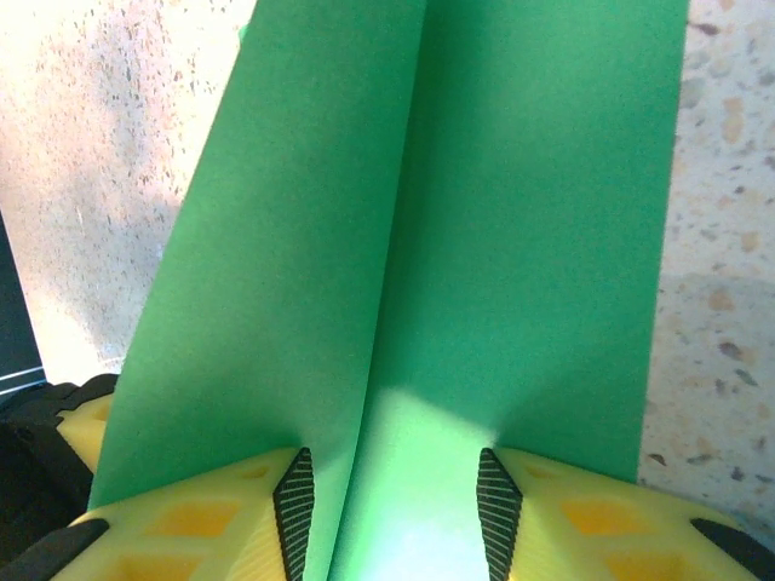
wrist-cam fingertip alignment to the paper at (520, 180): Right by 2.0 cm, up by 5.5 cm
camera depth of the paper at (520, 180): 7.6 cm
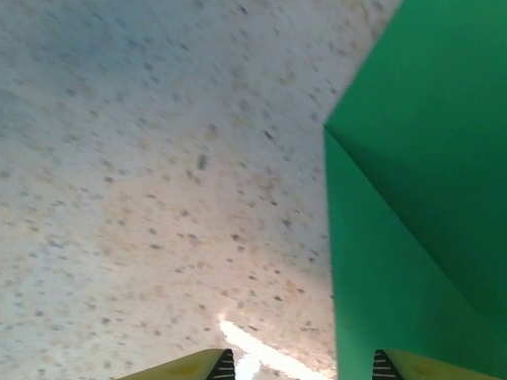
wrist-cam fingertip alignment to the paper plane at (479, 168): Right by 5.0 cm, up by 3.6 cm
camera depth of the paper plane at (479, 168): 11.2 cm
